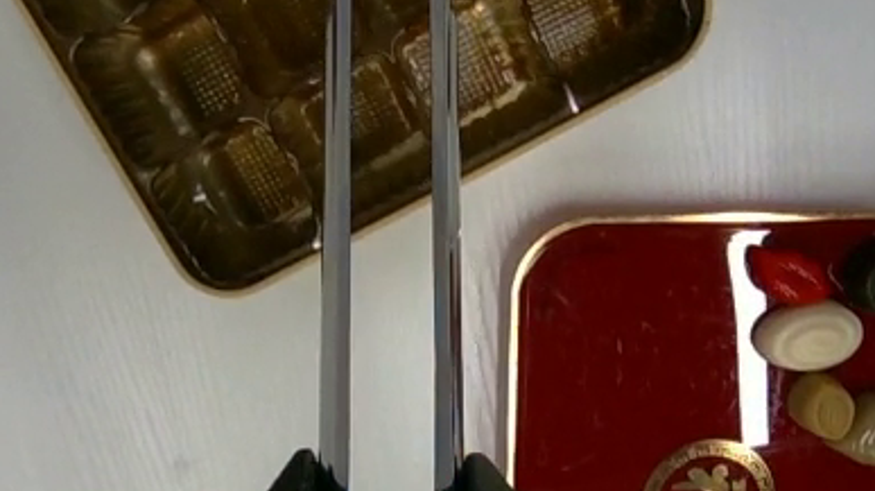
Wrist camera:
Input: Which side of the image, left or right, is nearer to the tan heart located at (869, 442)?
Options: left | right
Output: right
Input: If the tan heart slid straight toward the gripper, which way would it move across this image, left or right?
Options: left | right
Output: left
